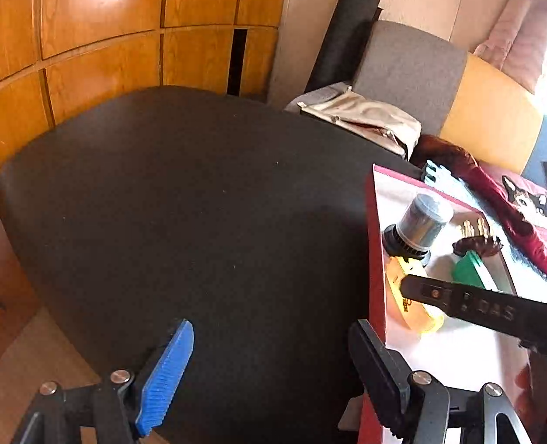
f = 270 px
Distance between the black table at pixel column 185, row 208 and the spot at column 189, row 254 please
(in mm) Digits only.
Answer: 67
